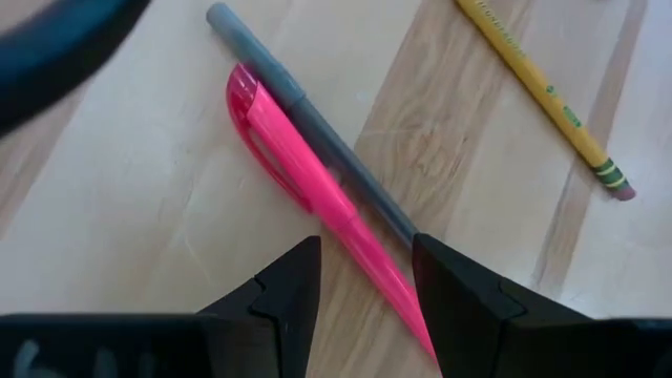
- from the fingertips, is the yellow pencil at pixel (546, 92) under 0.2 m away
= yep
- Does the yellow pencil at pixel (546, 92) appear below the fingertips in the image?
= nope
